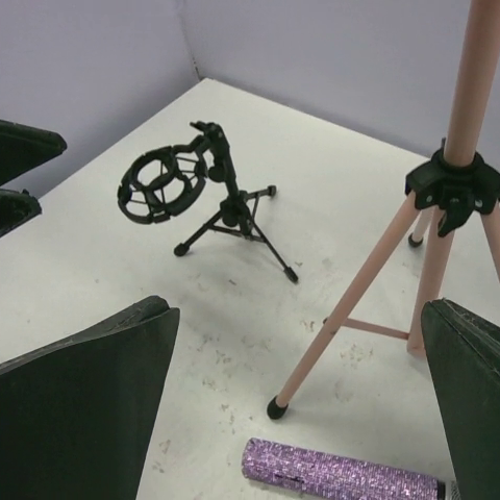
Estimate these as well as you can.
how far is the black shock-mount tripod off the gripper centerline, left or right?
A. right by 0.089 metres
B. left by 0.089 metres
B
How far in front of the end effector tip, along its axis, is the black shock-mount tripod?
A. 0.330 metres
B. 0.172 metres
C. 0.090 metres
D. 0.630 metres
A
